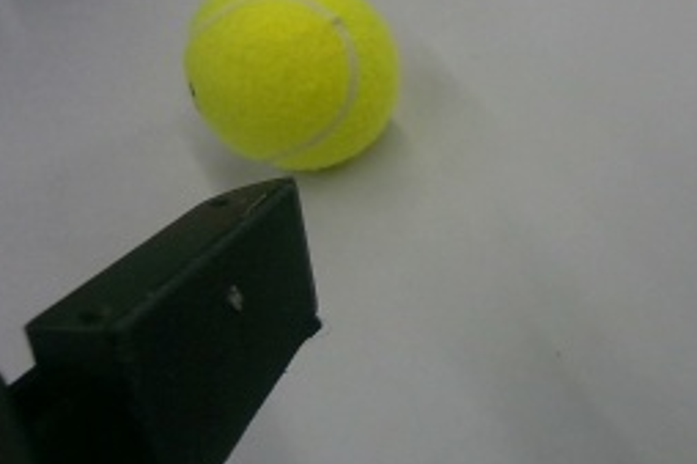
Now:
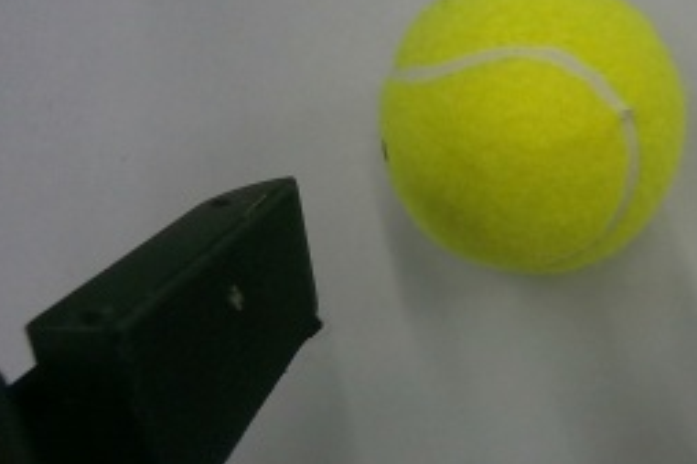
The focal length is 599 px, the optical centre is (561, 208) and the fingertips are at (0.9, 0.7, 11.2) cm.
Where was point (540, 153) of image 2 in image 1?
[284, 43]
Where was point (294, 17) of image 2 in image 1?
[119, 78]
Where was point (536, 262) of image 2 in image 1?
[307, 131]
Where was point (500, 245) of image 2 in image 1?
[277, 117]
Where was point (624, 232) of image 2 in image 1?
[365, 107]
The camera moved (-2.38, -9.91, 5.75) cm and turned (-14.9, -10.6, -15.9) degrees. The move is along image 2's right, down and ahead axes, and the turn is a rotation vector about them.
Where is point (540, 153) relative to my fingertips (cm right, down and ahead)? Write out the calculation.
Match in image 1: (284, 43)
Lens distortion: small
Without the rotation = (284, 43) rotated by (14.9, 10.6, 15.9) degrees = (463, -186)
Shift in y = -186 - 153 = -339 px
Pixels from centre = -186 - 208 = -394 px
Depth = (focal length * move down - pixels from centre * move ahead) / shift = (599 * (-9.91) - (-394) * 5.75) / (-339) = (-5936.09 - (-2265.5)) / (-339) = -3670.59 / (-339) = 10.8 cm
Right of the camera = (x - centre x) * depth / focal length = (540 - 561) * 10.8 / 599 = -0.4 cm
Down from the camera = (y - centre y) * depth / focal length = (153 - 208) * 10.8 / 599 = -1.0 cm
From the fingertips = (right, down, depth) - fingertips = (-0.4, -1.0, 10.8) - (0.9, 0.7, 11.2) = (-1.3, -1.7, -0.4) cm
Between the fingers? maybe
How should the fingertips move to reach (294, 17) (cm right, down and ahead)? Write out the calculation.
Match in image 1: (119, 78)
Lens distortion: small
Without the rotation = (119, 78) rotated by (14.9, 10.6, 15.9) degrees = (303, -180)
Shift in y = -180 - 17 = -197 px
Pixels from centre = -180 - 208 = -388 px
Depth = (focal length * move down - pixels from centre * move ahead) / shift = (599 * (-9.91) - (-388) * 5.75) / (-197) = (-5936.09 - (-2231)) / (-197) = -3705.09 / (-197) = 18.8 cm
Right of the camera = (x - centre x) * depth / focal length = (294 - 561) * 18.8 / 599 = -8.4 cm
Down from the camera = (y - centre y) * depth / focal length = (17 - 208) * 18.8 / 599 = -6.0 cm
From the fingertips = (right, down, depth) - fingertips = (-8.4, -6.0, 18.8) - (0.9, 0.7, 11.2) = (-9.3, -6.7, 7.6) cm
Between the fingers? no
